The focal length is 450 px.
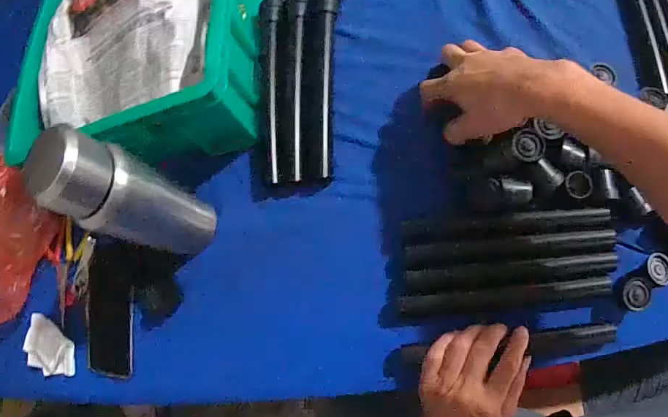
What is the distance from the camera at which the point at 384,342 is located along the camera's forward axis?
0.433 metres

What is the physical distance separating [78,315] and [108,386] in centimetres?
9.4

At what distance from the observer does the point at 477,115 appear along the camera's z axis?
1.213ft

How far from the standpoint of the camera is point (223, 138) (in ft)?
1.543

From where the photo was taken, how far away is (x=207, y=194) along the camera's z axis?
0.482 m

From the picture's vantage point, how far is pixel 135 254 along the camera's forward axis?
1.620 feet

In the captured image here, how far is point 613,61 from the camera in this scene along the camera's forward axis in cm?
44.0

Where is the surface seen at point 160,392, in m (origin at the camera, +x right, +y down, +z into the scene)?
(-0.210, 0.203, 0.461)

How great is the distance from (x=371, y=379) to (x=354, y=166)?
8.76 inches

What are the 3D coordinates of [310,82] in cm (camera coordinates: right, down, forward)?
(-3.0, -14.1, 49.2)

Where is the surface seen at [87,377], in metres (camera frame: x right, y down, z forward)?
(-0.325, 0.198, 0.476)

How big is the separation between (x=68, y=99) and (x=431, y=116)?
0.441 metres

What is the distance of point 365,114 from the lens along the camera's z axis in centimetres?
48.4

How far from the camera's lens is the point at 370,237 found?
17.98 inches

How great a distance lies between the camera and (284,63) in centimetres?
50.6
